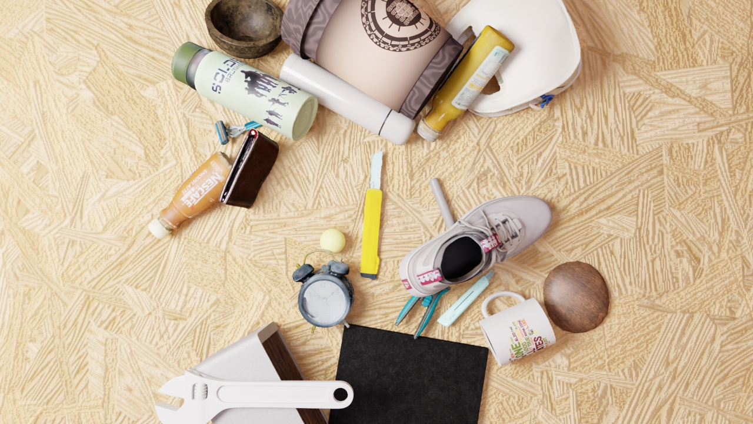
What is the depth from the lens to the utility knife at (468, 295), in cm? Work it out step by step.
Edge pixels: (441, 324), (493, 272)
Real size across the line of sight ≈ 11.7 cm
Size in pixels = √((493 - 441)² + (324 - 272)²) = 74 px
Focal length ≈ 540 px
Distance from the camera = focal length · real size / size in pixels = 540 · 11.7 / 74 = 85.4 cm
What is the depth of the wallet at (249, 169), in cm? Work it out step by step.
Edge pixels: (266, 136), (234, 206)
Real size across the line of sight ≈ 11.9 cm
Size in pixels = √((266 - 234)² + (206 - 136)²) = 77 px
Distance from the camera = focal length · real size / size in pixels = 540 · 11.9 / 77 = 83.5 cm
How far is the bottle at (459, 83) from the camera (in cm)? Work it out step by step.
Edge pixels: (501, 34), (425, 139)
Real size across the line of sight ≈ 19.6 cm
Size in pixels = √((501 - 425)² + (139 - 34)²) = 130 px
Distance from the camera = focal length · real size / size in pixels = 540 · 19.6 / 130 = 81.4 cm
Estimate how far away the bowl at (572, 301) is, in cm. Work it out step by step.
Edge pixels: (576, 261), (576, 333)
Real size across the line of sight ≈ 11.2 cm
Size in pixels = 333 - 261 = 72 px
Distance from the camera = focal length · real size / size in pixels = 540 · 11.2 / 72 = 84.0 cm
